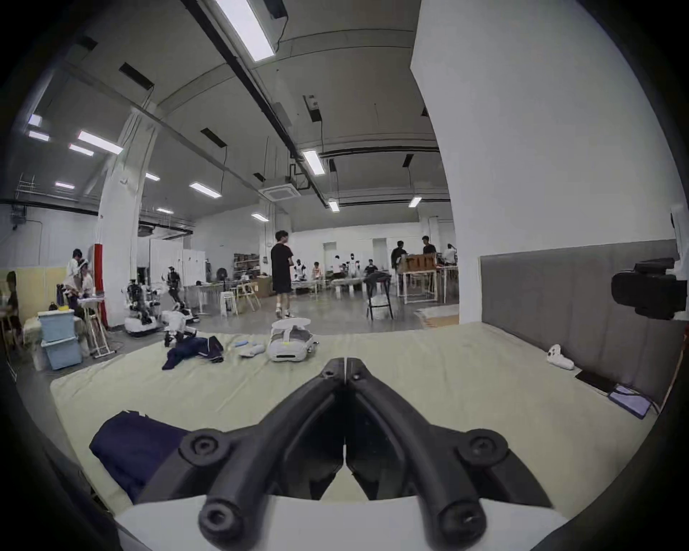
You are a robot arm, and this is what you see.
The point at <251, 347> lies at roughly 3.0 ft from the camera.
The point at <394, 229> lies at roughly 24.4 ft from the camera.
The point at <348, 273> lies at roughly 24.0 ft from the camera.
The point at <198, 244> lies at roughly 25.1 ft from the camera.
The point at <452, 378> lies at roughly 1.7 ft from the camera.
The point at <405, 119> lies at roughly 15.5 ft from the camera.
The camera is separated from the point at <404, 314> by 11.0 ft.
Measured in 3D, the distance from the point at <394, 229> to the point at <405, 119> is 13.0 ft.
